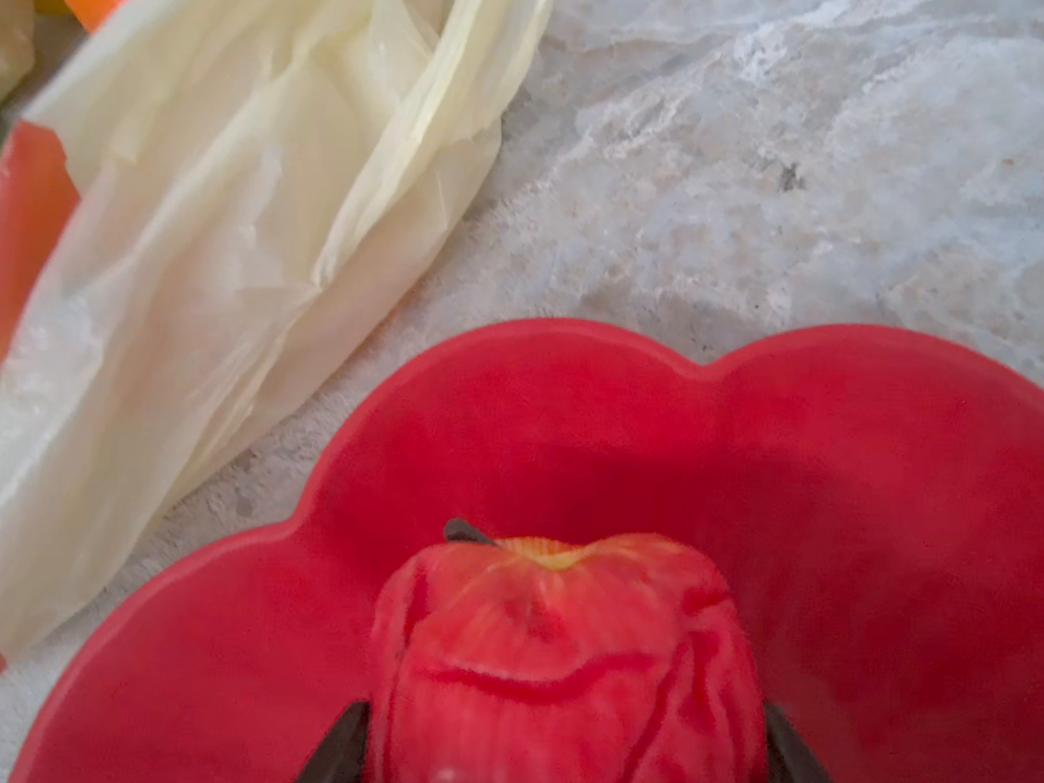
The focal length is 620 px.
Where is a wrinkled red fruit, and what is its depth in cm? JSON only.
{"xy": [565, 752], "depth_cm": 6.9}
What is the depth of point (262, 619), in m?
0.13
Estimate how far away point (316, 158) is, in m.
0.14
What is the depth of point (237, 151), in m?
0.13
